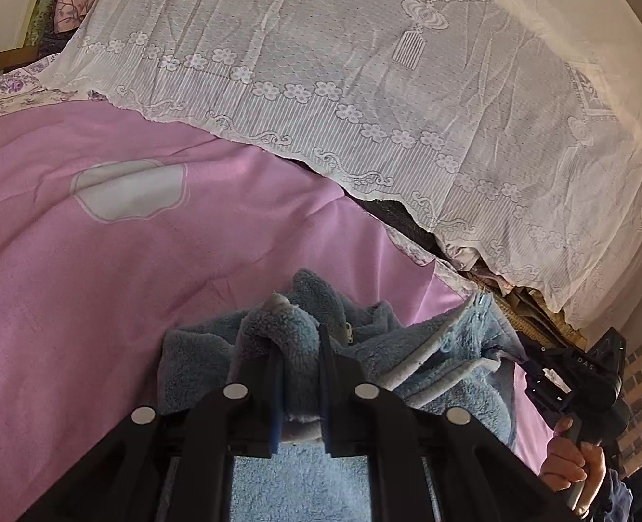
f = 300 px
Q1. Estimate depth: the pink bedsheet seen at (61,283).
A1. Approximately 17 cm

Q2. Need depth of the spot at (96,71) from the camera.
A2. Approximately 40 cm

Q3. Which has the larger distance to the camera, the spot at (377,408) or the spot at (420,166)?
A3. The spot at (420,166)

Q4. Can you tell how far the spot at (89,180) is from the camera?
A4. Approximately 25 cm

Q5. The spot at (320,248) further away than the spot at (221,245)?
A5. Yes

Q6. I want to know how far the spot at (293,18) is from the camera.
A6. Approximately 42 cm

Q7. Distance of the spot at (89,180) relative to the pink bedsheet seen at (61,283)?
A7. Approximately 14 cm

